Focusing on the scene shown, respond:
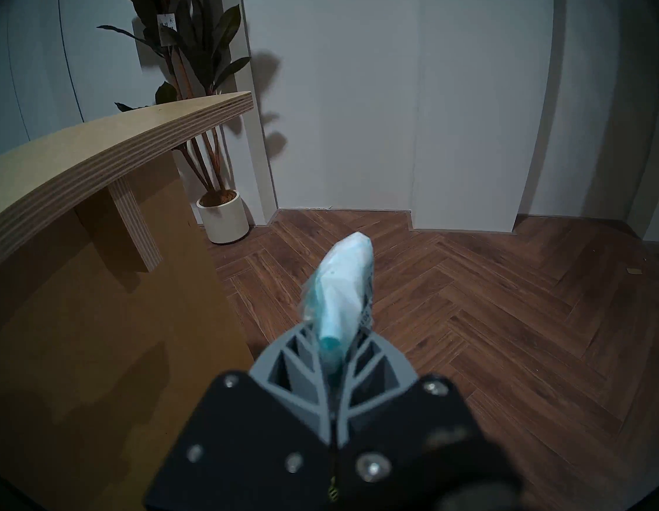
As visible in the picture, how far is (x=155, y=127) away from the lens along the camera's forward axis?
173 millimetres

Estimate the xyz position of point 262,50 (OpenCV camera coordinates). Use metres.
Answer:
(-0.320, -0.967, 1.228)

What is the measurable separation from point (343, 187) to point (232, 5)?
3.299 ft

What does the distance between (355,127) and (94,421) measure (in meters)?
1.434

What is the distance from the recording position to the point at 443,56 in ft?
3.176

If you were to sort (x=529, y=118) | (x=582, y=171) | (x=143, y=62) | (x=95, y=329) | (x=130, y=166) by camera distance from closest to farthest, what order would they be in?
(x=130, y=166), (x=95, y=329), (x=529, y=118), (x=143, y=62), (x=582, y=171)

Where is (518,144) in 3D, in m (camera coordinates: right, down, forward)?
(0.801, -0.465, 1.098)

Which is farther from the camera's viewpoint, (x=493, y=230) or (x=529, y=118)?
(x=493, y=230)

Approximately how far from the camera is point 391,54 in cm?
114.2

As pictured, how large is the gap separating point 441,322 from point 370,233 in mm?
604

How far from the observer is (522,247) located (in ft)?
4.003

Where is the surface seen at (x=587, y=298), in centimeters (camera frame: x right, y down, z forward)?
(97.9, 17.0, 93.3)

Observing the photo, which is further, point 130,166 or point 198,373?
point 198,373

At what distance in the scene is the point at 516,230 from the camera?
1333 mm

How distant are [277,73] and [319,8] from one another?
350mm

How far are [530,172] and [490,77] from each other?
0.584 meters

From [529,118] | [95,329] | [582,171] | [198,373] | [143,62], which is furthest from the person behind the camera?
[582,171]

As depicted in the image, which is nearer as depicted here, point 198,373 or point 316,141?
point 198,373

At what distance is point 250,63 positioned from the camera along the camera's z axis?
127.2 centimetres

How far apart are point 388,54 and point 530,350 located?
4.188ft

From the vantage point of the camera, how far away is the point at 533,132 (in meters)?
1.053

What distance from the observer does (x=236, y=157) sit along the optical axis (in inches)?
54.04

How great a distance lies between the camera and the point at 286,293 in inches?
44.48
